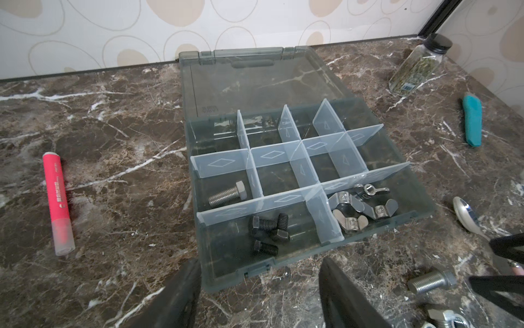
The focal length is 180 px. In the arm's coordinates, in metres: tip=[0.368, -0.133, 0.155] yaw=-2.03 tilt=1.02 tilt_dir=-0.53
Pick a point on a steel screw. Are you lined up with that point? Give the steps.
Steel screw: at (261, 247)
Going straight down, the gripper lands at: (246, 276)
Gap right in the image ≈ 0.018 m
Gap up in the image ≈ 0.029 m
Image right, in the arm's axes = (cos(yaw), sin(yaw)) = (cos(-2.03), sin(-2.03)) = (-0.443, -0.896)
Image up, in the arm's axes = (-sin(yaw), cos(yaw)) = (0.896, -0.443)
Move = gap right × image right + gap up × image up = 0.018 × (-0.443, -0.896) + 0.029 × (0.896, -0.443) = (0.018, -0.029) m
Goal = tip + move = (0.368, -0.133) + (0.018, -0.029) = (0.386, -0.162) m
Distance to move = √(0.018² + (-0.029)²) = 0.034 m
Lined up (within 0.02 m)? 0.034 ≥ 0.02, so no
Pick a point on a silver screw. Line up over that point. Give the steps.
Silver screw: at (233, 193)
Going straight down, the gripper lands at: (246, 276)
Gap right in the image ≈ -0.019 m
Gap up in the image ≈ 0.091 m
Image right, in the arm's axes = (cos(yaw), sin(yaw)) = (cos(-2.03), sin(-2.03)) = (-0.443, -0.896)
Image up, in the arm's axes = (-sin(yaw), cos(yaw)) = (0.896, -0.443)
Move = gap right × image right + gap up × image up = -0.019 × (-0.443, -0.896) + 0.091 × (0.896, -0.443) = (0.090, -0.023) m
Goal = tip + move = (0.368, -0.133) + (0.090, -0.023) = (0.458, -0.156) m
Distance to move = √(0.090² + (-0.023)²) = 0.093 m
Lined up before the move (within 0.02 m)? 0.093 ≥ 0.02, so no
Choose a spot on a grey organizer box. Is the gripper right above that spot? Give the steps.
Grey organizer box: at (301, 152)
Going straight down, the gripper lands at: (246, 276)
Gap right in the image ≈ 0.069 m
Gap up in the image ≈ 0.137 m
Image right, in the arm's axes = (cos(yaw), sin(yaw)) = (cos(-2.03), sin(-2.03)) = (-0.443, -0.896)
Image up, in the arm's axes = (-sin(yaw), cos(yaw)) = (0.896, -0.443)
Move = gap right × image right + gap up × image up = 0.069 × (-0.443, -0.896) + 0.137 × (0.896, -0.443) = (0.092, -0.123) m
Goal = tip + move = (0.368, -0.133) + (0.092, -0.123) = (0.460, -0.256) m
Distance to move = √(0.092² + (-0.123)²) = 0.154 m
Lined up (within 0.02 m)? 0.154 ≥ 0.02, so no
